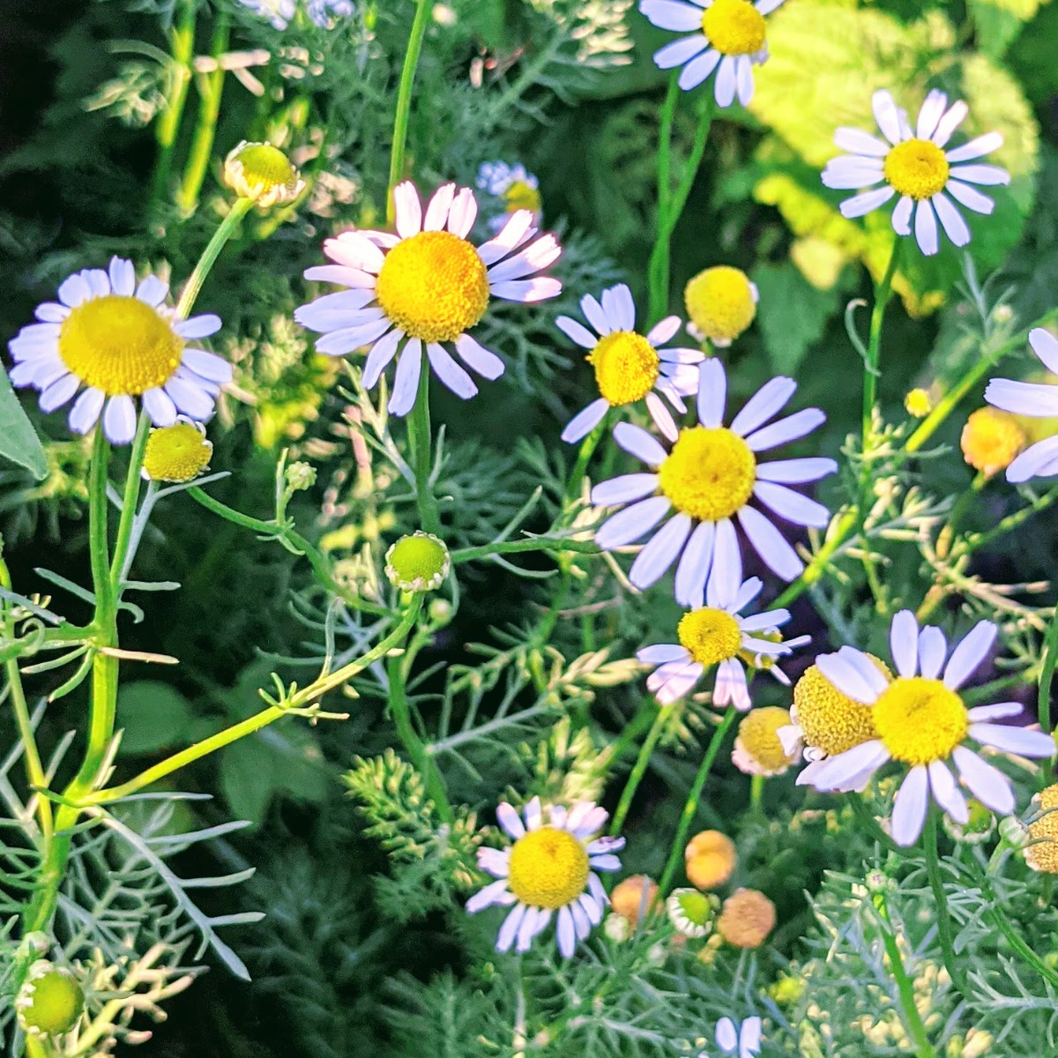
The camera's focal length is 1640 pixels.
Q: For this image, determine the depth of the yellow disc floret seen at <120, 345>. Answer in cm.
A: About 11.7 cm
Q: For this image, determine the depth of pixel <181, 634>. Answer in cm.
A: About 17.6 cm
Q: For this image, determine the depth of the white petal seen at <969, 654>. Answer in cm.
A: About 12.1 cm
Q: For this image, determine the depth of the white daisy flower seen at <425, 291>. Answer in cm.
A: About 12.9 cm
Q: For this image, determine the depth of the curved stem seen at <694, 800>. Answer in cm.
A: About 15.3 cm
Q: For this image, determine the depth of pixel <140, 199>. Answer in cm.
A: About 18.4 cm
